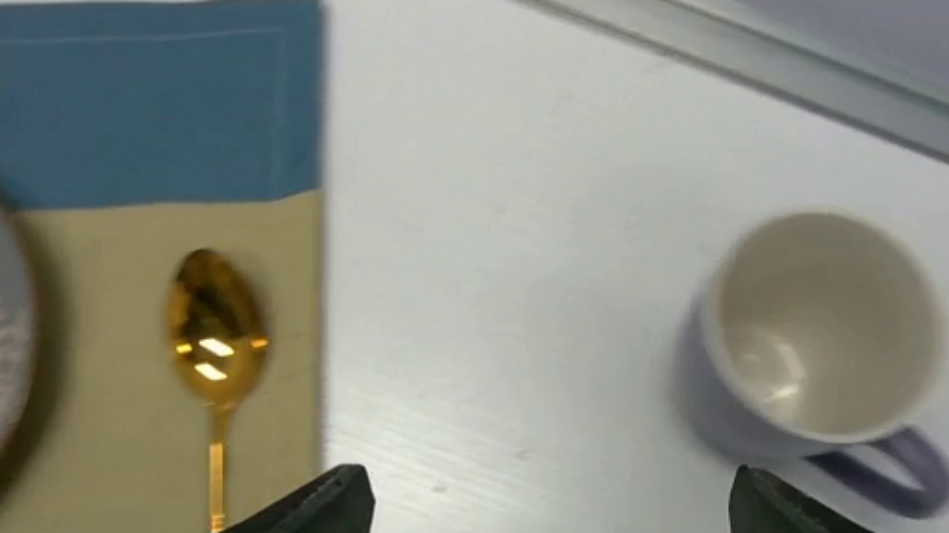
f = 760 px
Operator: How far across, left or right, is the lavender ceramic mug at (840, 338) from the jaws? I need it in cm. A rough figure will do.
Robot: right 12 cm
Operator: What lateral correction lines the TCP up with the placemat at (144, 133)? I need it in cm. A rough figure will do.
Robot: left 19 cm
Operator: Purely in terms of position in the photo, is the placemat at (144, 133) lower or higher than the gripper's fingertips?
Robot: higher
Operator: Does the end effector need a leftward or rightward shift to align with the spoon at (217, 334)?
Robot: left
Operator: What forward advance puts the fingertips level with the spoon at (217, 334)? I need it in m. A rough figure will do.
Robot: 0.14 m
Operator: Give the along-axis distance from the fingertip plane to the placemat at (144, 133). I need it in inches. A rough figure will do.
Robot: 9 in
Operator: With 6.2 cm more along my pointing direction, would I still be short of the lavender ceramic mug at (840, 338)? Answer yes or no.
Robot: yes
